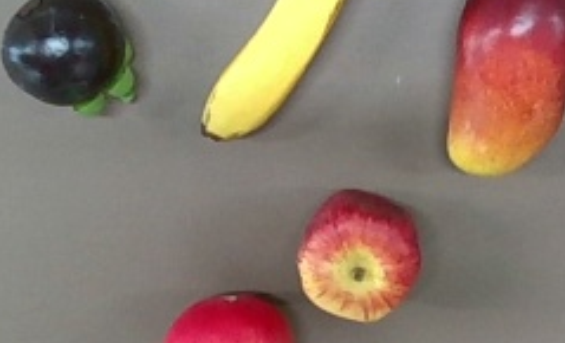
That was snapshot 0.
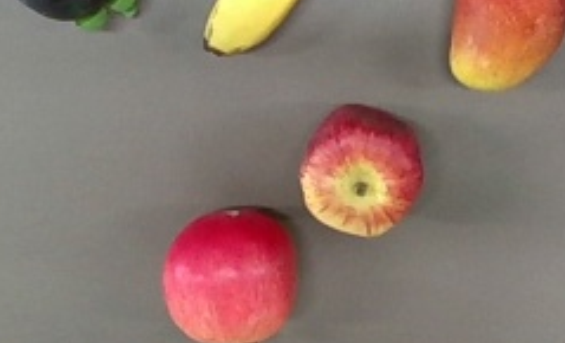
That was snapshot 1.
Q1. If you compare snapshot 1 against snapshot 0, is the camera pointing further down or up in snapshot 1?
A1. Down

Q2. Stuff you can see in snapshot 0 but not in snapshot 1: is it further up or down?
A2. Up

